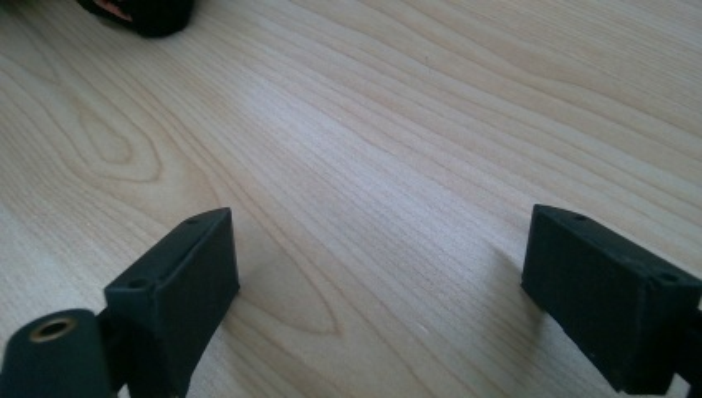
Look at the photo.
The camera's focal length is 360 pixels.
what is distance of the surface at [533, 160] to the camera
Answer:
12.1 cm
Would you say the surface at [161, 97] sits under 7 cm away from the camera?
Answer:
No
How far is the surface at [161, 97] from the surface at [515, 320]?
Answer:
14.2 cm
Can you tell how far the surface at [401, 145] is from the camera?
Answer:
12.4 cm
Estimate the distance from the camera to the surface at [515, 320].
Answer:
9.6 cm
Distance from the surface at [313, 198] to the surface at [360, 224]?
Answer:
1.7 cm
Given 4.9 cm, is the surface at [348, 329] nearer the camera than that?
Answer:
No
